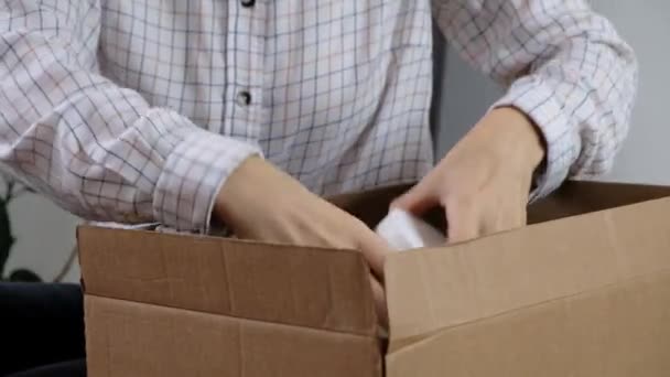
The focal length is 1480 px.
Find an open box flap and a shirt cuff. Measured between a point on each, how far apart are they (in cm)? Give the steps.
Open box flap: at (229, 277), depth ≈ 110.8 cm
Shirt cuff: at (549, 129), depth ≈ 150.0 cm
Gap across the image ≈ 32.3 cm
Depth gap = 150.0 - 110.8 = 39.2 cm
Total distance = √(gap across the image² + depth gap²) = √(32.3² + 39.2²) = 50.8 cm
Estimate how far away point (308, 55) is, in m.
1.70
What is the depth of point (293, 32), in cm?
168.5
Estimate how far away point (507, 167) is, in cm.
143.2
